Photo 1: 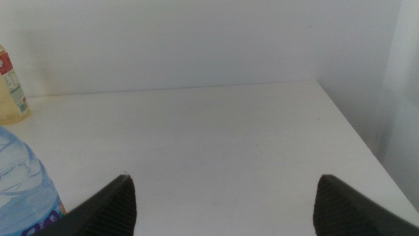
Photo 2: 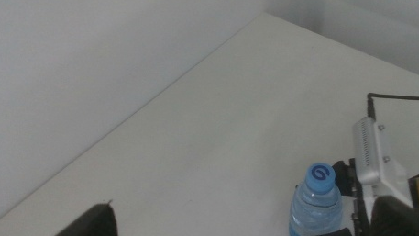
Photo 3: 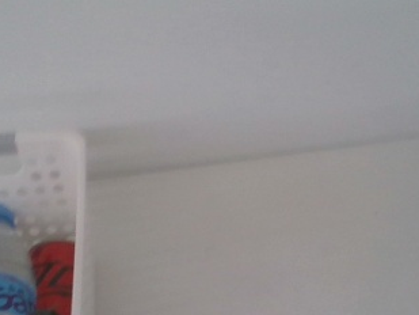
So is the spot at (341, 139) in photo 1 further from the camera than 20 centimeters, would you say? Yes.
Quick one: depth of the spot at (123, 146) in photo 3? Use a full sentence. Measured from the camera, the spot at (123, 146) in photo 3 is 65.6 centimeters away.
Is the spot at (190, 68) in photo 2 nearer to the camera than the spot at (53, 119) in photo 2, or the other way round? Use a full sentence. Between the spot at (53, 119) in photo 2 and the spot at (190, 68) in photo 2, the one more in the foreground is the spot at (53, 119) in photo 2.
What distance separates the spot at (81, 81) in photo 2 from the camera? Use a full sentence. The spot at (81, 81) in photo 2 appears at a camera distance of 66.1 centimeters.
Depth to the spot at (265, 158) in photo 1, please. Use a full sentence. From where the picture was taken, the spot at (265, 158) in photo 1 is about 40.4 centimeters away.
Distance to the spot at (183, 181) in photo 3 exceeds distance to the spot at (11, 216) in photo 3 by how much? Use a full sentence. The extra depth of the spot at (183, 181) in photo 3 over the spot at (11, 216) in photo 3 is 11.3 centimeters.
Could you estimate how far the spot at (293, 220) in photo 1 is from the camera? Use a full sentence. Along the camera's viewing axis, the spot at (293, 220) in photo 1 is 30.8 centimeters out.
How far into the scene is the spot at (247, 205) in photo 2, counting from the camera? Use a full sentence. The depth at the spot at (247, 205) in photo 2 is 62.1 centimeters.
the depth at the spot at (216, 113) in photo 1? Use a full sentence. The spot at (216, 113) in photo 1 sits 53.0 centimeters from the camera.
